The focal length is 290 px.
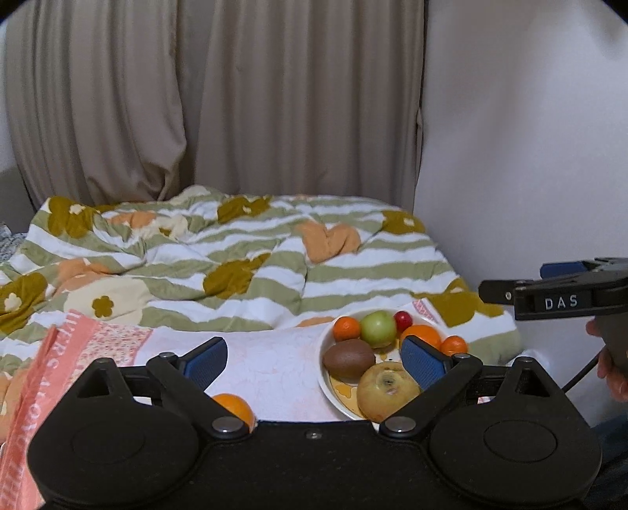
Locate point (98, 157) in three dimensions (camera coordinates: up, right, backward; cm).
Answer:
(54.5, -101.3, -101.6)

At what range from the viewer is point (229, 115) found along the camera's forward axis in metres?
1.164

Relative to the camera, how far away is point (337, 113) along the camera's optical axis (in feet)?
4.018

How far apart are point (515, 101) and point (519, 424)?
3.288 ft

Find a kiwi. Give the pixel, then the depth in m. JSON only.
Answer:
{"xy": [348, 358], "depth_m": 0.339}

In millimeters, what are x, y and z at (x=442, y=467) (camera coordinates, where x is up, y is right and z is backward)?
(-38, 25, -45)

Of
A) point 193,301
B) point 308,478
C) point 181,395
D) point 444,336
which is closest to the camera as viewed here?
point 308,478

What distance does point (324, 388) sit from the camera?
1.017ft

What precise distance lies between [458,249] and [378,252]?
1.298ft

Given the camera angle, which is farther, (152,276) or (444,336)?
(152,276)

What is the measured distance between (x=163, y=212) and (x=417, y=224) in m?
1.049

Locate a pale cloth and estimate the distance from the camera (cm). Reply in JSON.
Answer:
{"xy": [271, 365], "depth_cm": 37.2}

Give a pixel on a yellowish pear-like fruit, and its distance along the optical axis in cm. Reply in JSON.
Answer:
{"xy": [389, 388], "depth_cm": 28.1}

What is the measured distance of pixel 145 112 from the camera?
96.4 centimetres

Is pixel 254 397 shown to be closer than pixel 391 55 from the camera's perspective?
Yes

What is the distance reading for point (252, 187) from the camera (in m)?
1.420

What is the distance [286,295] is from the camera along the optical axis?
0.730 meters

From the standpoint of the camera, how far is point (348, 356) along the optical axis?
1.118ft

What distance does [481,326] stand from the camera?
22.12 inches

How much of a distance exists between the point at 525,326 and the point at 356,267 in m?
0.581
